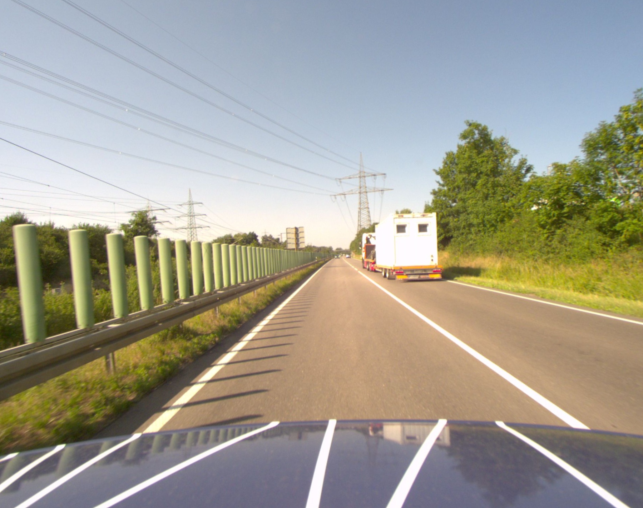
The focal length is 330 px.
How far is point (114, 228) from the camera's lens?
48.3 metres

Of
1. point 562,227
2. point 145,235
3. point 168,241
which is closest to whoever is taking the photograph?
point 562,227

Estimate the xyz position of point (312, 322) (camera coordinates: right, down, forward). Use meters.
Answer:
(-0.22, 1.72, 8.12)

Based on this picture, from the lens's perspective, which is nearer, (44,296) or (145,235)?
(44,296)

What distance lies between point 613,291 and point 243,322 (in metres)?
11.2

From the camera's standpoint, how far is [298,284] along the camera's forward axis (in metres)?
19.2

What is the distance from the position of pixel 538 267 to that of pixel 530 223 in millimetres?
3693

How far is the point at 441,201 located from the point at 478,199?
5.19 metres

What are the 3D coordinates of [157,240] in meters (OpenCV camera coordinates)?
(-34.30, -2.76, 69.57)

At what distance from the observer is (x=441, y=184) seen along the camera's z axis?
2967 cm

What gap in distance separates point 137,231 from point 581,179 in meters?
61.3

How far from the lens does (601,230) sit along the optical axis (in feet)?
42.4

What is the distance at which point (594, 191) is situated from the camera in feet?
41.4

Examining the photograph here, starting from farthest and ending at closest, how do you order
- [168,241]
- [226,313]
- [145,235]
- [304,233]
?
1. [168,241]
2. [145,235]
3. [304,233]
4. [226,313]

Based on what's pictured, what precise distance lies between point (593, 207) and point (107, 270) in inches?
764

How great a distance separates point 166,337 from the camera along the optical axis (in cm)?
532

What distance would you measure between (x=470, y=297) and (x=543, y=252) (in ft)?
24.5

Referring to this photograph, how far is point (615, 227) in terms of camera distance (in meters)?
12.8

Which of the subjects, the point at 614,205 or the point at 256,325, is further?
the point at 614,205

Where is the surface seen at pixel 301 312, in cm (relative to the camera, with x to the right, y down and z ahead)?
(-56, 174, 966)

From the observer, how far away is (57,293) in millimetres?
7576

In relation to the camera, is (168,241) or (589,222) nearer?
(589,222)

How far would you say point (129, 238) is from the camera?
56.9 meters
